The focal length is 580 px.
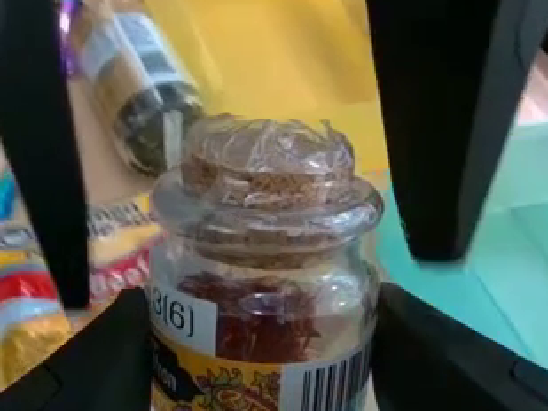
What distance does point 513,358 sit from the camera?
8.1 centimetres

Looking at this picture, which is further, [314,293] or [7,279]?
[7,279]

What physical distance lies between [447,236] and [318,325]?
36 mm

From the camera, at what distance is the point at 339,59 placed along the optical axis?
45.8cm

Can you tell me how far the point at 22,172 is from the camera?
7.4 cm

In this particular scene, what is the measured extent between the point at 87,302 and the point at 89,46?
0.977 ft

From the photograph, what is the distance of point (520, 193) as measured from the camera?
0.38 meters

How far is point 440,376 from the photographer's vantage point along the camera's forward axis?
7.9 centimetres

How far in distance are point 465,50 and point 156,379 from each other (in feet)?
0.26

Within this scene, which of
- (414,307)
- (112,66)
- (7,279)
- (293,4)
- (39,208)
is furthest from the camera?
(293,4)

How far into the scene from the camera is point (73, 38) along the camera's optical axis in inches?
14.52

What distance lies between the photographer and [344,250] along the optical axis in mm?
90

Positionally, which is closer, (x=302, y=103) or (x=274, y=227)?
(x=274, y=227)

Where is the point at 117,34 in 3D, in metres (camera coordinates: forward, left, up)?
(0.340, 0.093, 0.102)

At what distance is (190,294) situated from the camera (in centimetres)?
8.7

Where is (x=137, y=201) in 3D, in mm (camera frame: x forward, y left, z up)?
(269, 65, 2)

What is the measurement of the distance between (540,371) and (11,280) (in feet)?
0.69

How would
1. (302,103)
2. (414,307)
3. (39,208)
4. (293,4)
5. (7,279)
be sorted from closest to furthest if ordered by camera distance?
(39,208) < (414,307) < (7,279) < (302,103) < (293,4)

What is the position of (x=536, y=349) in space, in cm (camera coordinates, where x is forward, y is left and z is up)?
(31.3, -13.6, -7.6)

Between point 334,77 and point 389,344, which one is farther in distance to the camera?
point 334,77

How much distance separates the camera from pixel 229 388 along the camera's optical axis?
0.291ft

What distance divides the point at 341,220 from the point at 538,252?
31.0 centimetres

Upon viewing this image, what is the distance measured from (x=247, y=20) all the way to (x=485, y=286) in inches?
11.00
